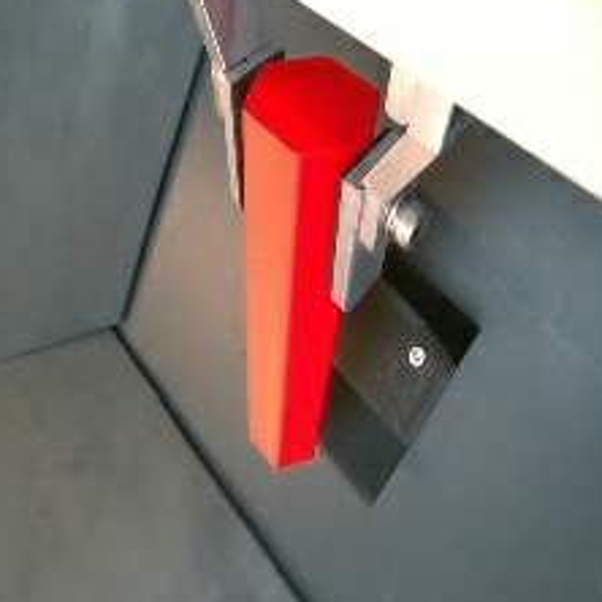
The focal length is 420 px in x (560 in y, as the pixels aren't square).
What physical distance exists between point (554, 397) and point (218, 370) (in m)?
0.259

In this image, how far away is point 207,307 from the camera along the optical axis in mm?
380

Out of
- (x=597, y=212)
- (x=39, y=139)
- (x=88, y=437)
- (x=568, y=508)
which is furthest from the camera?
(x=88, y=437)

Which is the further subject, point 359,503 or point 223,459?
point 223,459

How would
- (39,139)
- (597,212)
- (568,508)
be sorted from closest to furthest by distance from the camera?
(597,212) → (568,508) → (39,139)

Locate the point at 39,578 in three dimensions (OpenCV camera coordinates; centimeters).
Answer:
(-23.3, 18.6, 35.9)

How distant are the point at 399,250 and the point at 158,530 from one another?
27.9 centimetres

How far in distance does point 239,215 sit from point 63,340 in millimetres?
238

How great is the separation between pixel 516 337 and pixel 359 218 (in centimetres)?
18.4

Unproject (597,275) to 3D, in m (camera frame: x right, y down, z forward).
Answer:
(0.160, -0.010, 0.234)

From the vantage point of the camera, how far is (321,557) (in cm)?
34.5

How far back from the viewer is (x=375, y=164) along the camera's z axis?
0.114 metres

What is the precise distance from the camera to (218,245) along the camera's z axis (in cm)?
36.6

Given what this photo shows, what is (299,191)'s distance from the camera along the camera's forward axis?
12.0 cm

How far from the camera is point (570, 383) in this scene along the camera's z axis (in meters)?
0.245

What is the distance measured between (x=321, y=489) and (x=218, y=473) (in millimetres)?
111

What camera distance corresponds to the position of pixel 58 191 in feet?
1.231

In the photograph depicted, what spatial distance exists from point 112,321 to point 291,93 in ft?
1.219

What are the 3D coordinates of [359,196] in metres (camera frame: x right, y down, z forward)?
(0.015, -0.020, 0.111)

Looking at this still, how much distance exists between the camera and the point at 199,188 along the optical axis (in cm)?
37.1

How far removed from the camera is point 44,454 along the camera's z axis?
400 millimetres

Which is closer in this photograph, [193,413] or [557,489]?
[557,489]
